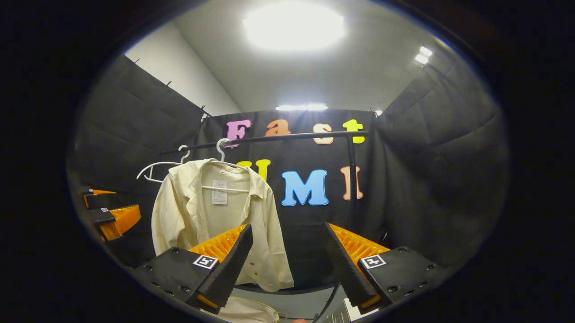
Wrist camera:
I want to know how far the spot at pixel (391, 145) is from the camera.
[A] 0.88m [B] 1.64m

A

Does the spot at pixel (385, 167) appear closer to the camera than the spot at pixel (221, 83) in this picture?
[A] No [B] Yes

B

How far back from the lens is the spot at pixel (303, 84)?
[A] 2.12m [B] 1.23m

A

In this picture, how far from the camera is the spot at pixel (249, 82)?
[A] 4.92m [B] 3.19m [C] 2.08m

C

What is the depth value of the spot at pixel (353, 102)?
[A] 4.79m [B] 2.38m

B

